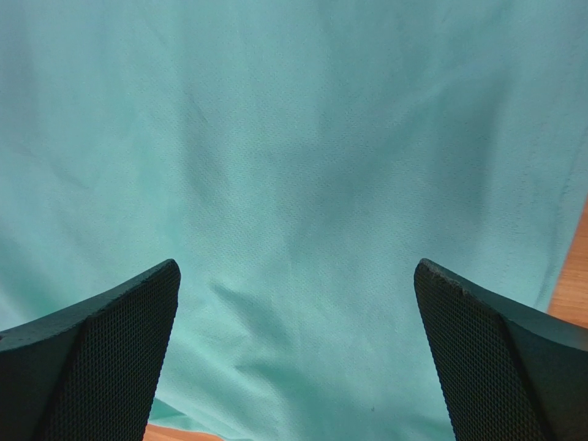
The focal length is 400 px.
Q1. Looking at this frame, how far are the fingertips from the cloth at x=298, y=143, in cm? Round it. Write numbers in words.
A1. Seven centimetres

